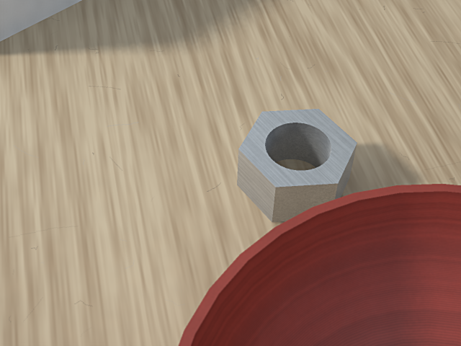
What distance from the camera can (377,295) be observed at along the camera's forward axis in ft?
0.74

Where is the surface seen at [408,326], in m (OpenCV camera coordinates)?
(0.056, 0.049, 0.226)

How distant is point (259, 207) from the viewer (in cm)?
26.9

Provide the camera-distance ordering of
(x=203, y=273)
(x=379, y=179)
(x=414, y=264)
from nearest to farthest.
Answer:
(x=414, y=264) → (x=203, y=273) → (x=379, y=179)

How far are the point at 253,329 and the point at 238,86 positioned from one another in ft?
0.46

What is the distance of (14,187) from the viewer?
27.5cm

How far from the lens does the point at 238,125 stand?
0.30 meters

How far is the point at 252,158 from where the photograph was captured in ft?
0.85

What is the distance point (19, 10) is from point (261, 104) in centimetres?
12.3

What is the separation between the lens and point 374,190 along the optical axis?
0.21 meters

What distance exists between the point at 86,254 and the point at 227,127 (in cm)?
8.3

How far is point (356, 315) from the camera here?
224mm

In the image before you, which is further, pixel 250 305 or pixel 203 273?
pixel 203 273

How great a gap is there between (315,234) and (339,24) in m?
0.17

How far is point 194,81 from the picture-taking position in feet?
1.04

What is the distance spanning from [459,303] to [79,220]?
13.6 cm

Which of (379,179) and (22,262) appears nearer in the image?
(22,262)

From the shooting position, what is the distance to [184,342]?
0.18 meters

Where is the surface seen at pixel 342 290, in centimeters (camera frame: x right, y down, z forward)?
(3.5, 3.6, 22.2)

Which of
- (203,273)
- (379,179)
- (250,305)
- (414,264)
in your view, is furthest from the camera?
(379,179)

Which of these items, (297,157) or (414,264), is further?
(297,157)

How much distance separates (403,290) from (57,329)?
0.11 m

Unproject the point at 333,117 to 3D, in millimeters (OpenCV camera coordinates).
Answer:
(44, -24, 305)
